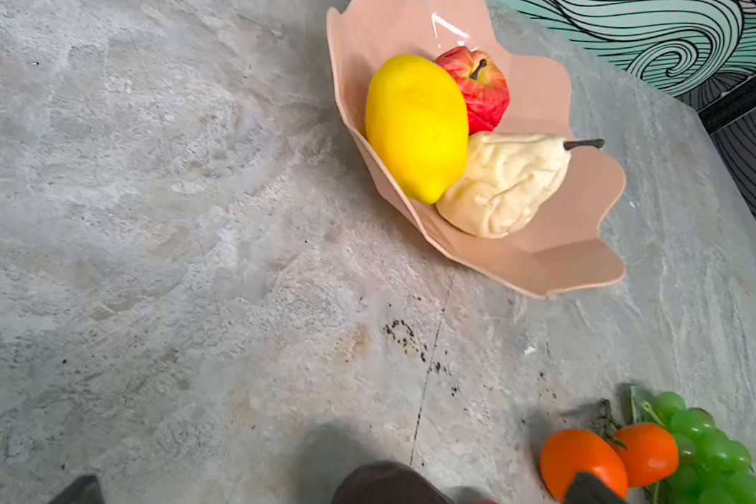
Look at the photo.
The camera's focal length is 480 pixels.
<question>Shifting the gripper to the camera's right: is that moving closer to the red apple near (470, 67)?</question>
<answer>yes</answer>
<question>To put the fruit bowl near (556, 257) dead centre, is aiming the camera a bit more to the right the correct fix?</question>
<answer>yes</answer>
